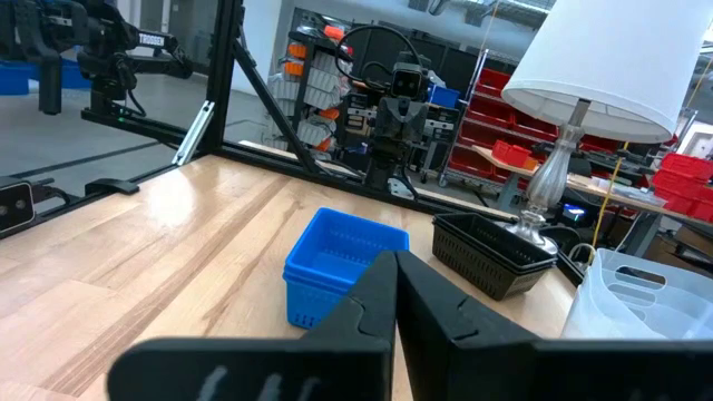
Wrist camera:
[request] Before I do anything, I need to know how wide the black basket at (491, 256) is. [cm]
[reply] 15.3 cm
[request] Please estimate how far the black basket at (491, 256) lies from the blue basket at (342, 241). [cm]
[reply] 19.9 cm
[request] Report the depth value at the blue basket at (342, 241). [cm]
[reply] 44.8 cm
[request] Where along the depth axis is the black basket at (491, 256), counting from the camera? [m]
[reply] 0.474 m
